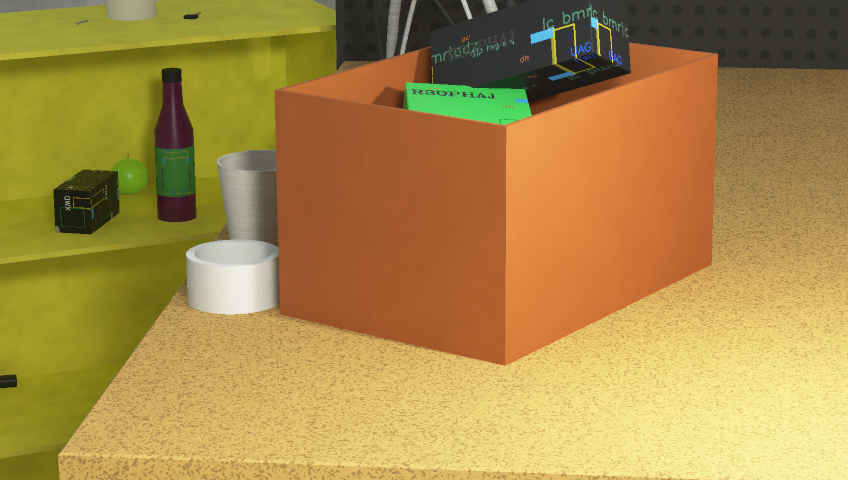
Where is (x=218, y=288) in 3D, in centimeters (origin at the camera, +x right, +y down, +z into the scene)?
(-19.7, 4.6, 217.9)

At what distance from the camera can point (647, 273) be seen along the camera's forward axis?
2.225m

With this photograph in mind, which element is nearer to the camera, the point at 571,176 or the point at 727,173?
the point at 571,176

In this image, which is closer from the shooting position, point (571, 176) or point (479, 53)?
point (571, 176)

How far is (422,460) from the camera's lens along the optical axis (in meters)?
1.820

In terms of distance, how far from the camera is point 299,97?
6.910 ft

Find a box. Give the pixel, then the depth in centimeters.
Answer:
(535, 47), 219.8 centimeters

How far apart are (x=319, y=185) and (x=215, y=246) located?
17.9cm

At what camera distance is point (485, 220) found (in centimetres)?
201.3

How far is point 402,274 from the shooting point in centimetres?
208.3

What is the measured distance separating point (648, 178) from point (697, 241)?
13.4 cm

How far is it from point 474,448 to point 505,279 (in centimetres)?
21.9

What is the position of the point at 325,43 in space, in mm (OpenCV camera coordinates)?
(-154, -308, 3563)

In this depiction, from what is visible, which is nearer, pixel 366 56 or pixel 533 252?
pixel 533 252

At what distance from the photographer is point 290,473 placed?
1.822 meters

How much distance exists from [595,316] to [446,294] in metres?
0.174

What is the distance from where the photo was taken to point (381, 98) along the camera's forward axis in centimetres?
225.4

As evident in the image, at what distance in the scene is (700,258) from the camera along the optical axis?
7.581ft
